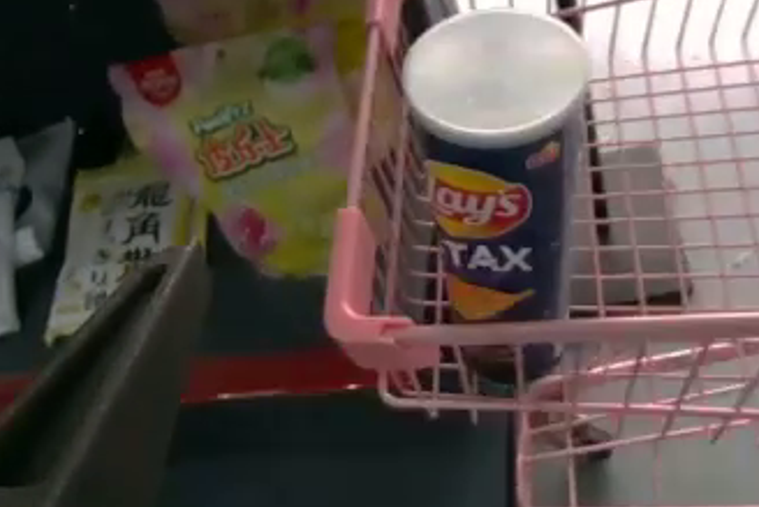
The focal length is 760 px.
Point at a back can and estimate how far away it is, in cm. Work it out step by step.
Position in the image: (498, 61)
Opposite edges: (426, 166), (577, 166)
Size in pixels = 577 − 426 = 151 px
Physical size ≈ 5.8 cm
Depth = focal length × physical size ÷ size in pixels = 760 × 5.8 ÷ 151 = 29.2 cm
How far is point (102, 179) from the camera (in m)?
0.736
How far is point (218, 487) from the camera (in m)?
0.991
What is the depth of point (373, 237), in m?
0.385
